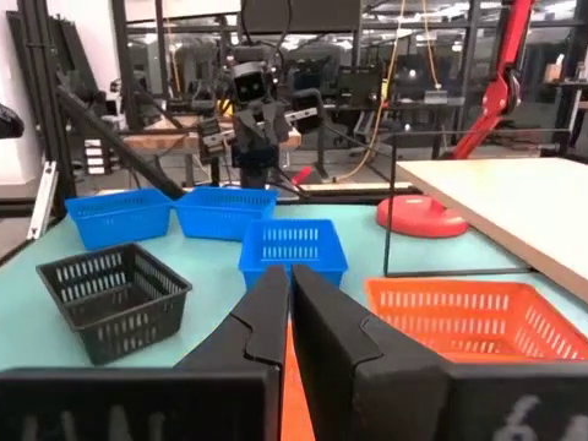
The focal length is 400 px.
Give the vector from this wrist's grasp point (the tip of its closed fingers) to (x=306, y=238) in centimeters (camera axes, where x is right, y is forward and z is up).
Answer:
(1.5, 43.8, -0.5)

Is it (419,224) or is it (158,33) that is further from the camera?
(158,33)

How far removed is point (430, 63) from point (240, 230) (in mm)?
4114

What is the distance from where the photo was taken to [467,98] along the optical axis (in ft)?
14.487

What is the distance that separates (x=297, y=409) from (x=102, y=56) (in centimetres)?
368.4

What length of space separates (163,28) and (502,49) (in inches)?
148.23

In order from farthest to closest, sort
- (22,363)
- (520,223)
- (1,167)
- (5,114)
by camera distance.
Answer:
(1,167) → (5,114) → (22,363) → (520,223)

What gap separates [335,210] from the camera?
74.3cm

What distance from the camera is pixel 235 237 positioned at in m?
0.608

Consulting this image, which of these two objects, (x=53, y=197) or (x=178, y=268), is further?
(x=53, y=197)

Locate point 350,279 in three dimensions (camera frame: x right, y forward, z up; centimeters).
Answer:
(7.0, 50.9, -7.4)

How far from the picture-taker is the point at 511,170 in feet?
1.429

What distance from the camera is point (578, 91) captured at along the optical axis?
3.465 metres

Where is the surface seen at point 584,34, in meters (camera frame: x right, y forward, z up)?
(2.612, 3.837, 1.674)

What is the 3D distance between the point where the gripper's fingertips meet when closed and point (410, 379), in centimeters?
6.2

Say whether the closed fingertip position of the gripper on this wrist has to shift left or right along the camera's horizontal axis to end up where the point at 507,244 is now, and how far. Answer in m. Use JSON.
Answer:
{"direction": "right", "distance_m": 0.138}

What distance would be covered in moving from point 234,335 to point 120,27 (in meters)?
3.828

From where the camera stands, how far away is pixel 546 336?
34.9 centimetres

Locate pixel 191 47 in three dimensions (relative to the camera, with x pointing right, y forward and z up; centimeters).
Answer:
(-95.8, 368.1, 162.0)

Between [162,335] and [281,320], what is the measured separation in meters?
0.343

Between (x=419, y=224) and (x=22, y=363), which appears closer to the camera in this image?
(x=22, y=363)

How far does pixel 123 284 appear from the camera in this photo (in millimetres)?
470

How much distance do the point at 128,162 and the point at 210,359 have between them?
713 mm

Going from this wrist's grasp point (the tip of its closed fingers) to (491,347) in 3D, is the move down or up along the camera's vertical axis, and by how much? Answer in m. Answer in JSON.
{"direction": "down", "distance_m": 0.101}

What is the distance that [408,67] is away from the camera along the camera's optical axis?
412.8 cm

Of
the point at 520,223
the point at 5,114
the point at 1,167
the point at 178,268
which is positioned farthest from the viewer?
the point at 1,167

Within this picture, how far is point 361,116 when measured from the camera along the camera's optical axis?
3.846 meters
